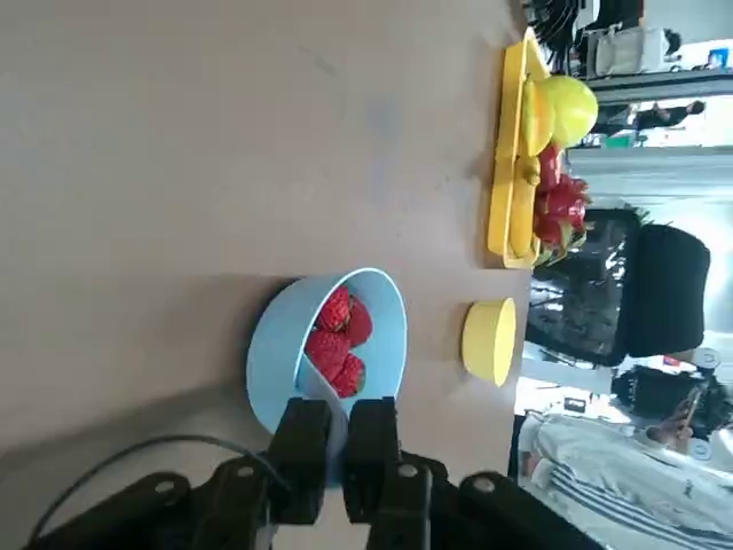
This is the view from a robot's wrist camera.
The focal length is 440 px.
distance from camera to the blue bowl at 265,361 (cm) ... 22.4
distance from camera to the spot at 544,419 (cm) ... 156.1
distance from camera to the spot at 385,85 (cm) ... 34.6
